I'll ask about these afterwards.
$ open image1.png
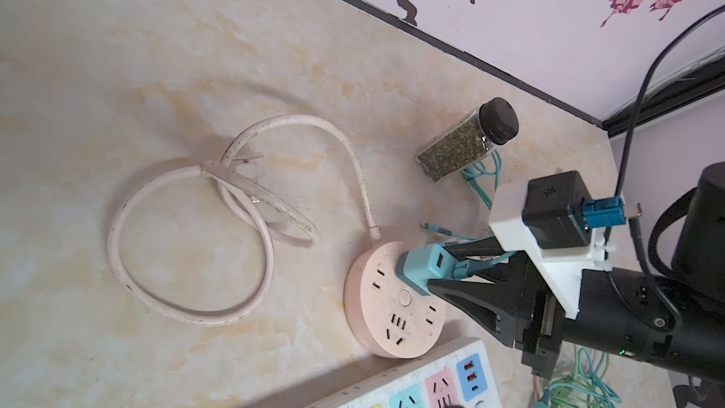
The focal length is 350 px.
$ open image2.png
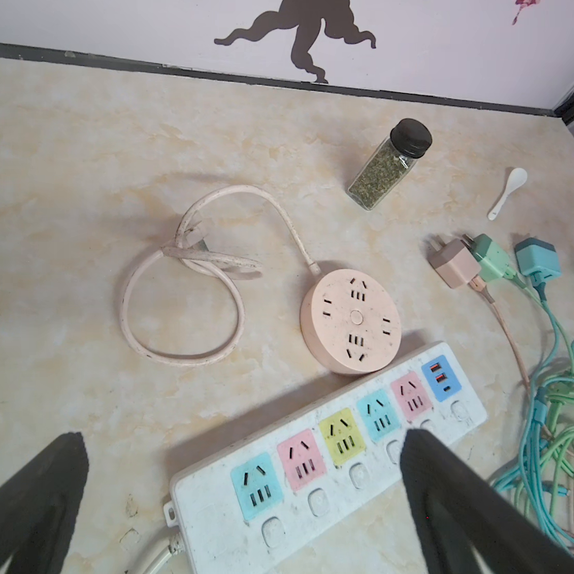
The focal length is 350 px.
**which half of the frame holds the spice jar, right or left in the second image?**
right

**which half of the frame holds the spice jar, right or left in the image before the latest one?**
right

